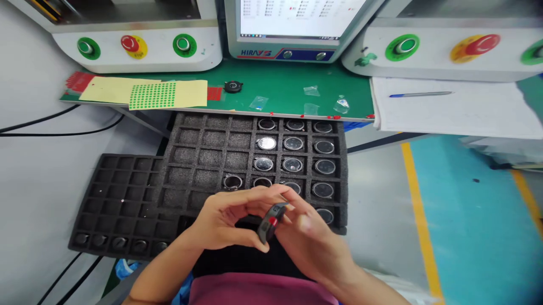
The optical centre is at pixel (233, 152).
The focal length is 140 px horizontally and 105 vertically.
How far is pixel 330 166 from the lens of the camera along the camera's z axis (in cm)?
31.2

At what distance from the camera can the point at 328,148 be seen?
0.321 meters

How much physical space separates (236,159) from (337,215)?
276mm

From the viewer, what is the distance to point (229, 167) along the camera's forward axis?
341 millimetres

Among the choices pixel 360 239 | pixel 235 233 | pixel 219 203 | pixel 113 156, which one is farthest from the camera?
pixel 360 239

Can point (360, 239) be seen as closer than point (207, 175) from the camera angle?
No

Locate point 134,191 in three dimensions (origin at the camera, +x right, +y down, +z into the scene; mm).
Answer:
(-355, 185, 484)

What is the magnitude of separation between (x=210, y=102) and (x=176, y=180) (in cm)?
27.8

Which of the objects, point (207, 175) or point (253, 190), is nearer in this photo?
point (253, 190)

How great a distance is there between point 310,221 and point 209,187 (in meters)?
0.260

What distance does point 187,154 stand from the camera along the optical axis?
35.9 centimetres

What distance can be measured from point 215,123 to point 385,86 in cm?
43.2

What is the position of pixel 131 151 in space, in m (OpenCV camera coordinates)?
(-0.538, -0.007, 0.716)

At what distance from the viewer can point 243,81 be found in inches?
14.22

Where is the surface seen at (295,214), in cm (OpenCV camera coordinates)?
(7.5, 10.1, 16.7)

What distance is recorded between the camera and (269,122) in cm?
35.3

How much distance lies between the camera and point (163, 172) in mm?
332

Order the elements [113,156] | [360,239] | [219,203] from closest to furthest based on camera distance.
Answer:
[219,203] → [113,156] → [360,239]

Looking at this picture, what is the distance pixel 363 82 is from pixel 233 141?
0.383 meters

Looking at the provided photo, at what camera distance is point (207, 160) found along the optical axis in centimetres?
35.2

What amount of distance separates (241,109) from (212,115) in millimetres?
94

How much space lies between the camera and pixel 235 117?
0.373 meters
